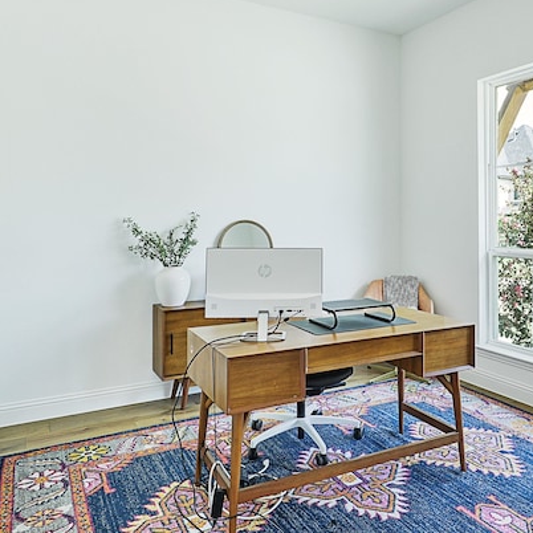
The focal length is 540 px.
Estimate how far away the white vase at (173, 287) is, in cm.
348.4
